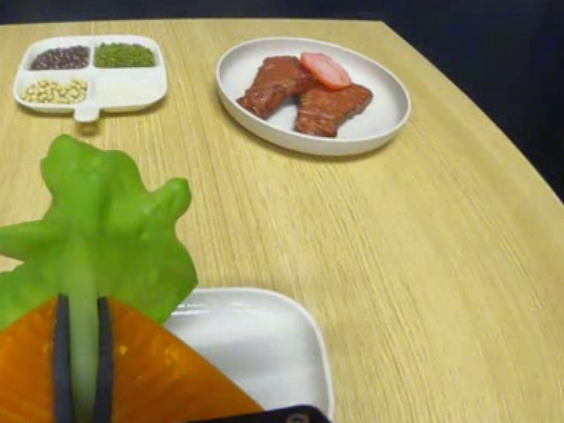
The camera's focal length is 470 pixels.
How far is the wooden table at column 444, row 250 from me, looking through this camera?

0.372 metres

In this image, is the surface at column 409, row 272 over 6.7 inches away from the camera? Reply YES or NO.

YES

